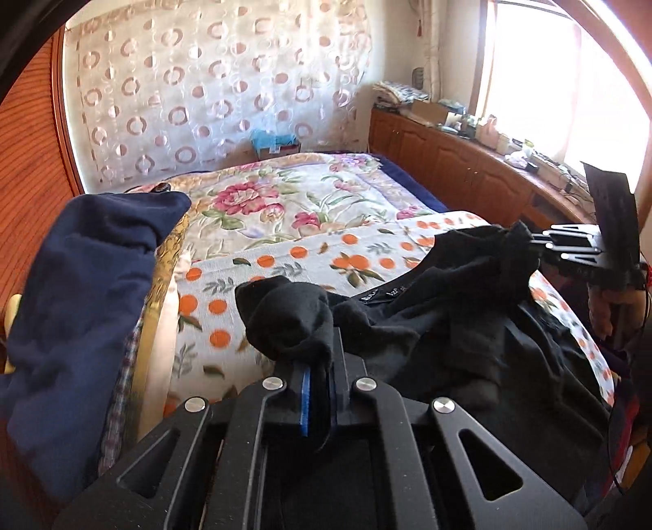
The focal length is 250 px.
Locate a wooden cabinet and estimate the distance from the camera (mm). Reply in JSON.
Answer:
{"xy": [456, 162], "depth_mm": 1272}

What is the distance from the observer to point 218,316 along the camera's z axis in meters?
0.231

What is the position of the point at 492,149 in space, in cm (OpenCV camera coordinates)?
(108.7, -78.9, 118.2)

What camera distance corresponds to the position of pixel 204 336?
213 millimetres

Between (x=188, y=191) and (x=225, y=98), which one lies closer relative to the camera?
(x=188, y=191)

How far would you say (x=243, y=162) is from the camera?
1.731 meters

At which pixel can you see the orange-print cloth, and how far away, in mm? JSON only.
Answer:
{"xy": [294, 265], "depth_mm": 289}

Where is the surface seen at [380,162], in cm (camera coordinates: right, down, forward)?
(32.5, -60.4, 125.6)

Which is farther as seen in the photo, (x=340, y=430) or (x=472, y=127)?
(x=472, y=127)

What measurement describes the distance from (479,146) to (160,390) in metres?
1.716

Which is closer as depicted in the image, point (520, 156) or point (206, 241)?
point (206, 241)

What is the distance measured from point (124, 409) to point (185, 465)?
12.2cm

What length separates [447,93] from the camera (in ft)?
4.670

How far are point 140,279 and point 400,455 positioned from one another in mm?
174

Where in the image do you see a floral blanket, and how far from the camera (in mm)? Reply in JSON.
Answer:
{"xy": [294, 200], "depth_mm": 886}

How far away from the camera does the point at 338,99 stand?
63.24 inches

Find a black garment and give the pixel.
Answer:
(448, 309)

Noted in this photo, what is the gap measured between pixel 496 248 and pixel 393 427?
7.65 inches

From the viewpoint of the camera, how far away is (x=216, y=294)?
0.252 m

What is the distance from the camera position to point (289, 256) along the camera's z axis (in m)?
0.300

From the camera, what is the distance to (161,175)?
1.525 m
